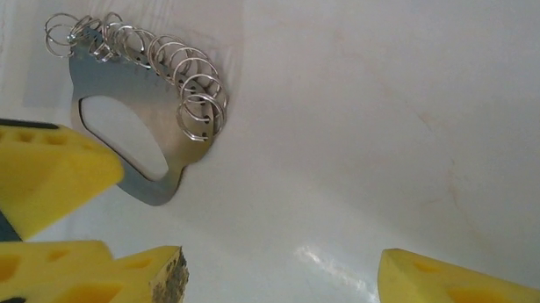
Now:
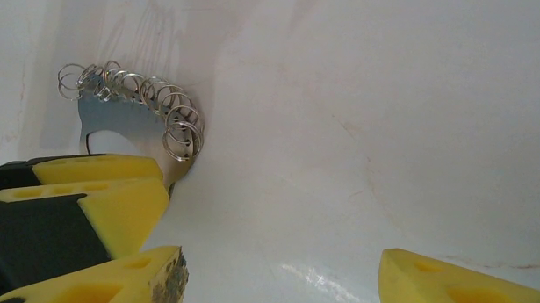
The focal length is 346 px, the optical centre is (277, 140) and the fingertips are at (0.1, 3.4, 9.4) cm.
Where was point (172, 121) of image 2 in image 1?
[188, 92]
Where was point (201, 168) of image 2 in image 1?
[223, 152]
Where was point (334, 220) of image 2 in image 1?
[396, 231]
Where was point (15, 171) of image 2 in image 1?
out of view
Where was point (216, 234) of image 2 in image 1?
[238, 230]
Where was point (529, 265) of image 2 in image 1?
out of view
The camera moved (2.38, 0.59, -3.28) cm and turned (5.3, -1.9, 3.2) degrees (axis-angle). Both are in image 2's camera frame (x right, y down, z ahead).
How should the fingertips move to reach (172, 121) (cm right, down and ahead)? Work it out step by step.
Match in image 1: (188, 92)
Lens distortion: small
Corrected for the turn = (188, 92) rotated by (-5.3, 1.9, -3.2) degrees = (199, 129)
Parallax in x = 199 - 172 = 27 px
Pixels from centre = 199 - 277 = -78 px
Depth = (focal length · move right - pixels from centre · move ahead) / parallax = (346 · 2.38 - (-78) · (-3.28)) / 27 = (823.48 - 255.84) / 27 = 567.64 / 27 = 21.0 cm
Right of the camera = (x - centre x) · depth / focal length = (172 - 277) · 21.0 / 346 = -6.4 cm
Down from the camera = (y - centre y) · depth / focal length = (121 - 140) · 21.0 / 346 = -1.2 cm
Offset = (right, down, depth) - fingertips = (-6.4, -1.2, 21.0) - (0.1, 3.4, 9.4) = (-6.5, -4.6, 11.6) cm
Between the fingers? no
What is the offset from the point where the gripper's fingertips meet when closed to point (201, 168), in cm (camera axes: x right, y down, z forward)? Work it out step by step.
Match in image 1: (223, 152)
Lens distortion: small
Corrected for the turn = (223, 152) rotated by (-5.3, 1.9, -3.2) degrees = (236, 187)
Parallax in x = 236 - 201 = 35 px
Pixels from centre = 236 - 277 = -41 px
Depth = (focal length · move right - pixels from centre · move ahead) / parallax = (346 · 2.38 - (-41) · (-3.28)) / 35 = (823.48 - 134.48) / 35 = 689 / 35 = 19.7 cm
Right of the camera = (x - centre x) · depth / focal length = (201 - 277) · 19.7 / 346 = -4.3 cm
Down from the camera = (y - centre y) · depth / focal length = (168 - 140) · 19.7 / 346 = 1.6 cm
Offset = (right, down, depth) - fingertips = (-4.3, 1.6, 19.7) - (0.1, 3.4, 9.4) = (-4.4, -1.8, 10.3) cm
Between the fingers? no
